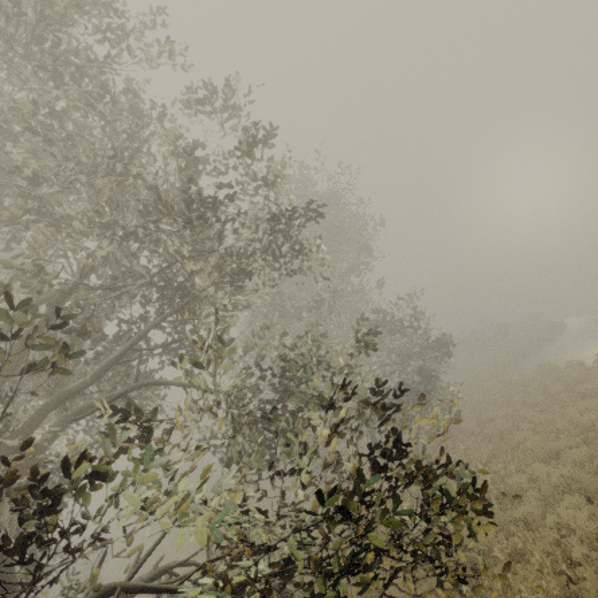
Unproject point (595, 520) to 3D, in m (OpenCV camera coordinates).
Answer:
(5.52, 4.06, 7.99)

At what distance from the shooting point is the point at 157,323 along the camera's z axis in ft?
27.4

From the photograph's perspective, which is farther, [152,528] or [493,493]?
[152,528]

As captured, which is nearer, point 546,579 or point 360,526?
point 360,526

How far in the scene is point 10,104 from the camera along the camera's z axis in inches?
278

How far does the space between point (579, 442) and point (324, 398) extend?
33.9ft

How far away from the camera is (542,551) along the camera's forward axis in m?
8.47

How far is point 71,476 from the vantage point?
3.58 meters

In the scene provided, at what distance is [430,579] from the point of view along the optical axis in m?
9.72

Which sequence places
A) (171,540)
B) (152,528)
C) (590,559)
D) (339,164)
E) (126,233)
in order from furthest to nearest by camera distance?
(152,528)
(171,540)
(339,164)
(590,559)
(126,233)

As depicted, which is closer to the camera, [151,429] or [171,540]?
[151,429]

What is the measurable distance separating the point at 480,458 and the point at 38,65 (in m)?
15.1

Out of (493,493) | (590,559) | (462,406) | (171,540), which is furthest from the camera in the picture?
(171,540)

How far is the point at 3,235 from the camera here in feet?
25.5

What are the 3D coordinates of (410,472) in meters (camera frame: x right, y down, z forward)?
(1.29, 1.96, 5.02)

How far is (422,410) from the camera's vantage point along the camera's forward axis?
61.3 ft

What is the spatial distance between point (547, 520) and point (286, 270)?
7.79 m

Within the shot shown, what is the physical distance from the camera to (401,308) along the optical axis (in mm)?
19609

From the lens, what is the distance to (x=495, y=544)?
891 centimetres

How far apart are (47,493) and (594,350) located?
2684 centimetres

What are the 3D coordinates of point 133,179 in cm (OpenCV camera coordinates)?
(-294, -218, 773)

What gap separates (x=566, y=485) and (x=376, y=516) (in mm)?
8216
